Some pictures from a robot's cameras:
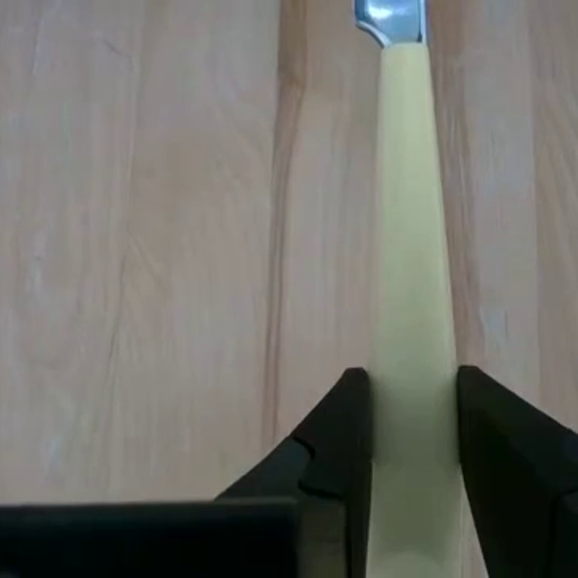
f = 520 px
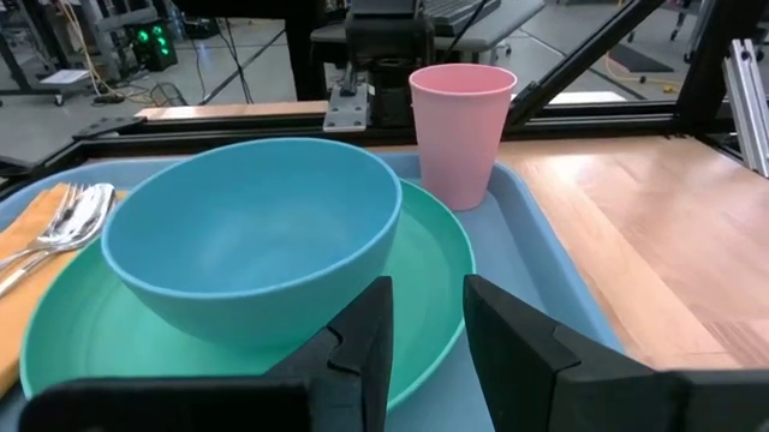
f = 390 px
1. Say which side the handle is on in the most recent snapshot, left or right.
left
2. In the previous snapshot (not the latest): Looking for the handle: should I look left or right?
right
